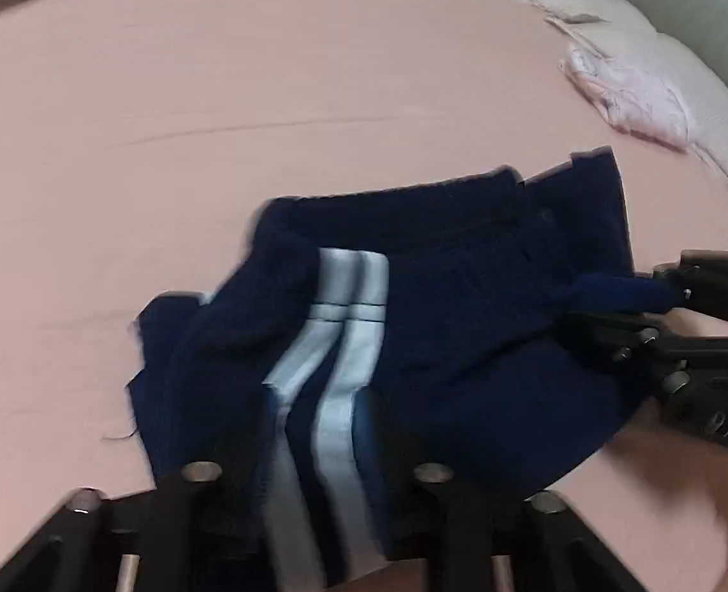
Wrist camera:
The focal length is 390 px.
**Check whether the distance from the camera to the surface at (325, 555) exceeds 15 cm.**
no

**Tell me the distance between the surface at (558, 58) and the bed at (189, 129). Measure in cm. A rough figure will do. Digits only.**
40

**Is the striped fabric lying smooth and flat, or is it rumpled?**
The striped fabric is rumpled.

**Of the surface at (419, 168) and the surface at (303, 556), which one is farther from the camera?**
surface at (419, 168)

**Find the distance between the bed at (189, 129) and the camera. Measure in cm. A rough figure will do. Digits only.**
15

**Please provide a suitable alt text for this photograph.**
Black robotic grippers handle a dark navy garment with white stripes on a pale pink surface.

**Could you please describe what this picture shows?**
The picture shows a piece of dark blue fabric with two white stripes lying on a light pink cloth surface, with black mechanical grippers reaching in from the bottom and the right.

